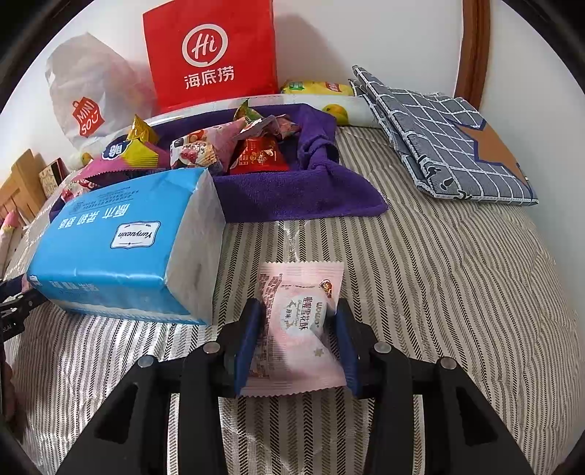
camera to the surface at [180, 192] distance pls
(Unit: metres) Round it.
0.11 m
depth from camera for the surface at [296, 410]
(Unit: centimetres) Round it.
9 cm
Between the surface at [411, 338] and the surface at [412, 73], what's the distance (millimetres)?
565 mm
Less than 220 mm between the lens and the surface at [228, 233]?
yep
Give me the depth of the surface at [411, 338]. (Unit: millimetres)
112 mm
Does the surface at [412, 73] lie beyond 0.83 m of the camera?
nope
